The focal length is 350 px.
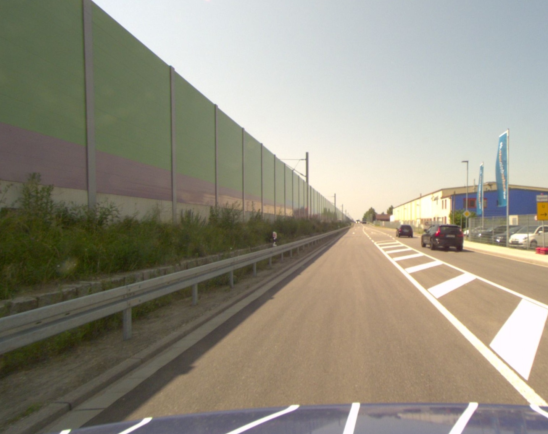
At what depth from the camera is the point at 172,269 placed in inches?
369

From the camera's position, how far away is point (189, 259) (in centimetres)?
1113

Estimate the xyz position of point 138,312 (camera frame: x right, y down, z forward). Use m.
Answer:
(-1.78, 1.34, 5.39)

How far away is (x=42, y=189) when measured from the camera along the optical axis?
8.24 metres

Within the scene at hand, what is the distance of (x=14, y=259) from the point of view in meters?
6.45

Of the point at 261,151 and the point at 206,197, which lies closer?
the point at 206,197

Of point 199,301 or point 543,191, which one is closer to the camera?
point 199,301

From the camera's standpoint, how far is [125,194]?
10.6m

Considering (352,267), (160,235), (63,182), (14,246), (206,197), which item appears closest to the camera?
(14,246)

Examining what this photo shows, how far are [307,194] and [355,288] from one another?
35380mm

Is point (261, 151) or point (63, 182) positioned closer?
point (63, 182)

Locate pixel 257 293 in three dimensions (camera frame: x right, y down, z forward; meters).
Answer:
(-0.30, 1.95, 9.10)

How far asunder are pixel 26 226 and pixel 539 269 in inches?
589

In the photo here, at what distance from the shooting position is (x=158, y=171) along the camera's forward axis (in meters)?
12.2

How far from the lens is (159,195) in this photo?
12.2 meters

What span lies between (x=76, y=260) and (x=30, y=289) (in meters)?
1.17

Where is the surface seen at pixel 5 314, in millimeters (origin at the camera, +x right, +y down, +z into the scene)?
(-3383, 1298, 5514)

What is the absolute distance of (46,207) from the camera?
8.18 metres

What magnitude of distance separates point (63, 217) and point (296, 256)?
12.2 m

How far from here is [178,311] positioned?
747cm

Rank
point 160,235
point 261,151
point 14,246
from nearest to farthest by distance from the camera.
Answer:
point 14,246
point 160,235
point 261,151

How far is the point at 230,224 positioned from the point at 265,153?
9.05 m

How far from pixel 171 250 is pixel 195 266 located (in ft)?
3.05
